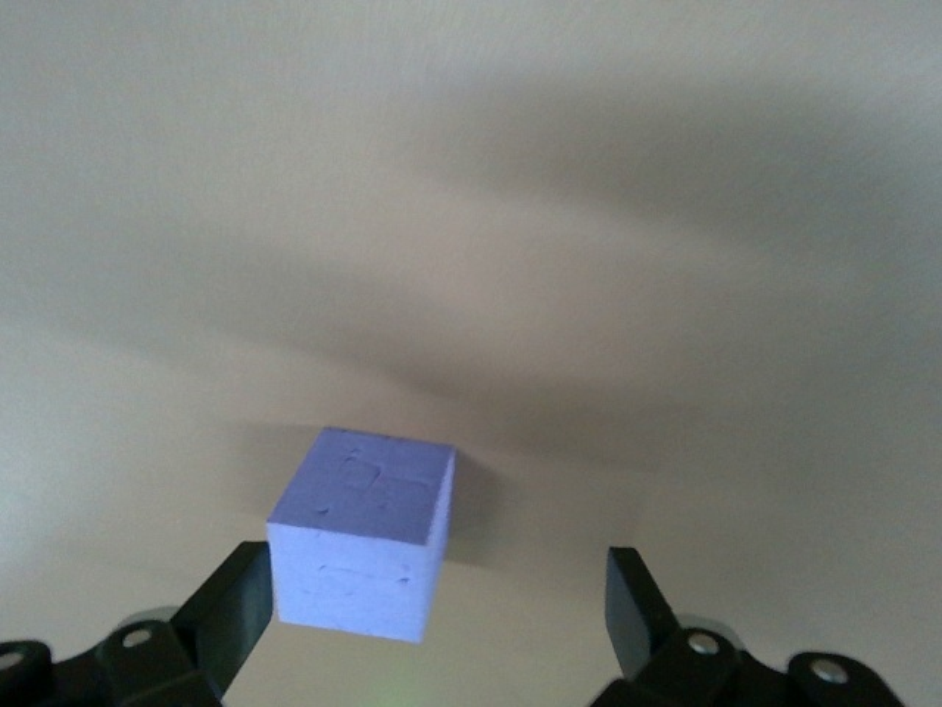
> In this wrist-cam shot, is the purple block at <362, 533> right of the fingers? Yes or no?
no
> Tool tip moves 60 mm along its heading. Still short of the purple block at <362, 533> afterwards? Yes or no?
no
